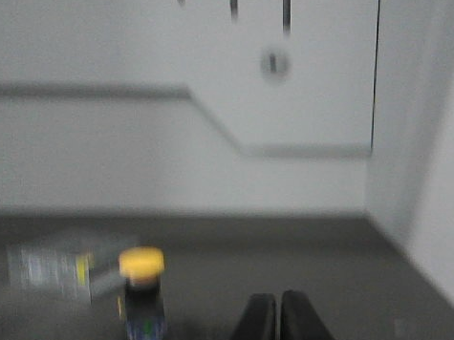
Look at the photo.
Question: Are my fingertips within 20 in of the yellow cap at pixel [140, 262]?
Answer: yes

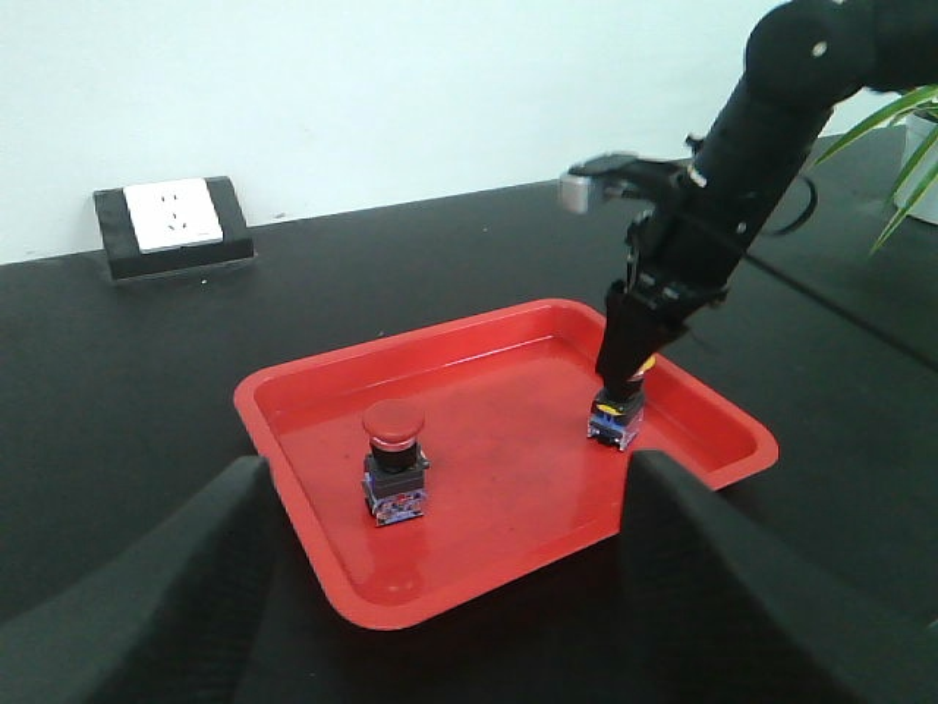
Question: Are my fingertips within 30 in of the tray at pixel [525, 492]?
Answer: yes

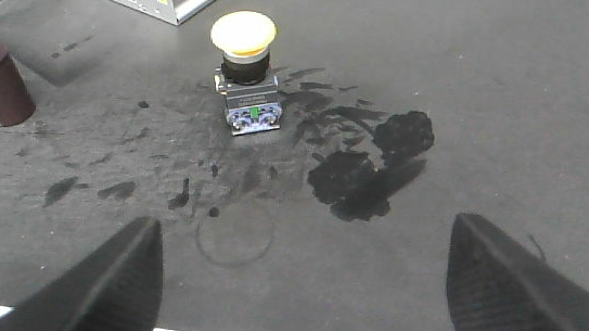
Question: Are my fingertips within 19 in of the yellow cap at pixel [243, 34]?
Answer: yes

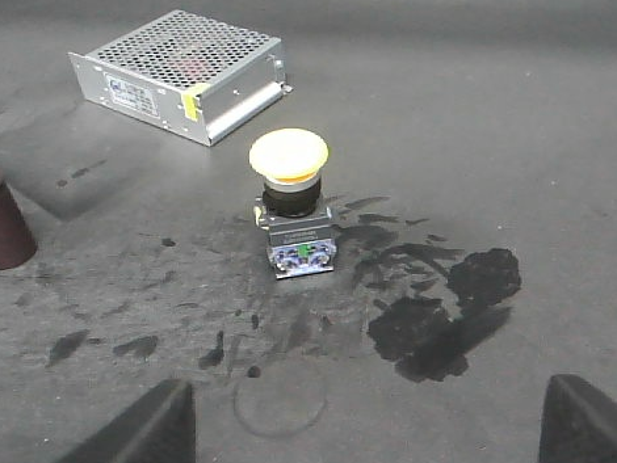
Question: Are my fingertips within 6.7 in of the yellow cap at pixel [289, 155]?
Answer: no

